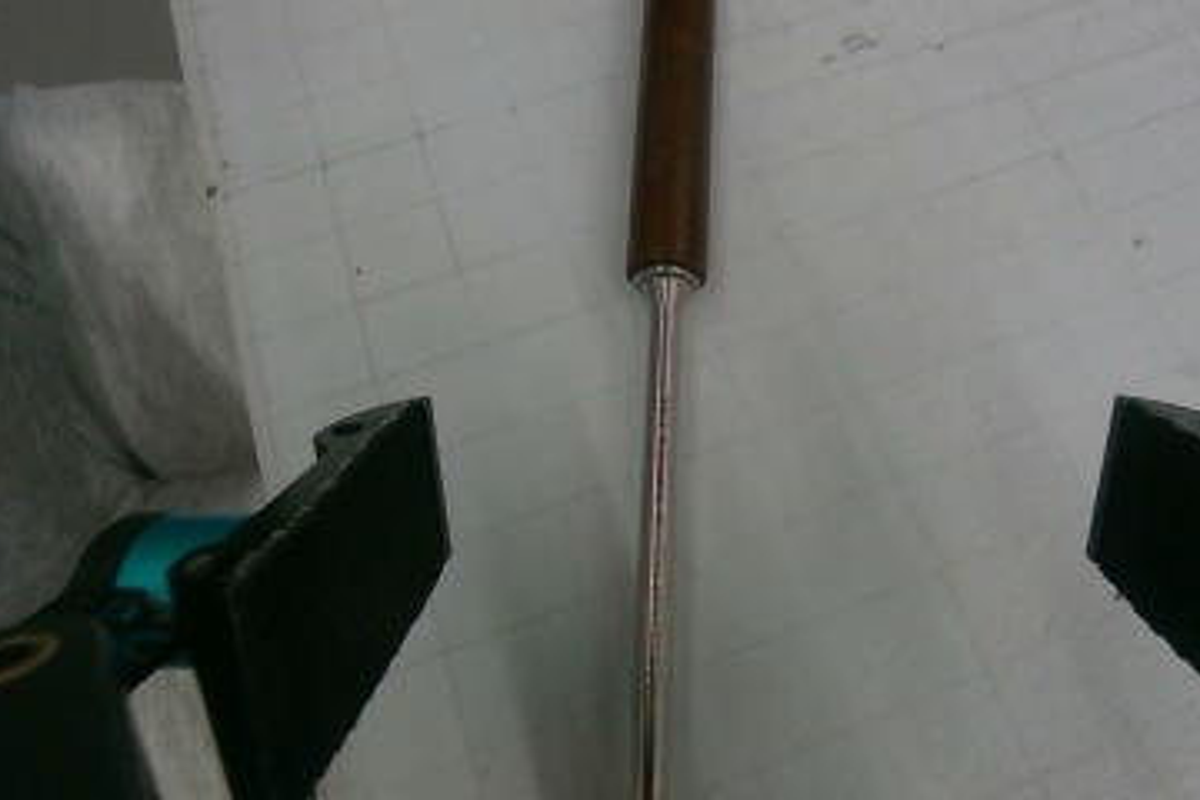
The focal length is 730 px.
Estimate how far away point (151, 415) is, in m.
0.267
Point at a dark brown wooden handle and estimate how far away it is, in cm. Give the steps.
Location: (668, 238)
Endpoints: (639, 138), (709, 141)
Apparent span = √((709 - 639)² + (141 - 138)²) = 70 px
True span ≈ 1.6 cm
Depth = focal length × true span / apparent span = 730 × 1.6 / 70 = 16.7 cm
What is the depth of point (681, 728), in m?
0.134
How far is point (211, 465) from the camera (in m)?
0.283
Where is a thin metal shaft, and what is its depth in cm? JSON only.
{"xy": [668, 285], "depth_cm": 15.4}
